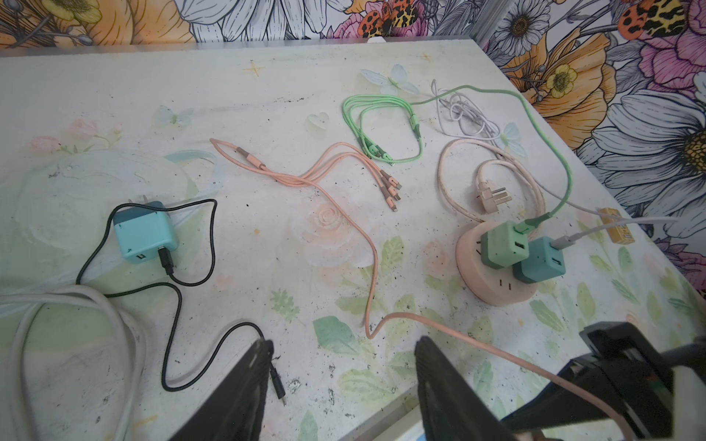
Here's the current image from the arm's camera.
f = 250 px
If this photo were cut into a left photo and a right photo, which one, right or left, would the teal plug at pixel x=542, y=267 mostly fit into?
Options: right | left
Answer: right
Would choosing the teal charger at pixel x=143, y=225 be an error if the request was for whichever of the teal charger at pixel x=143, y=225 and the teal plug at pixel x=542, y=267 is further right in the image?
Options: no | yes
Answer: yes
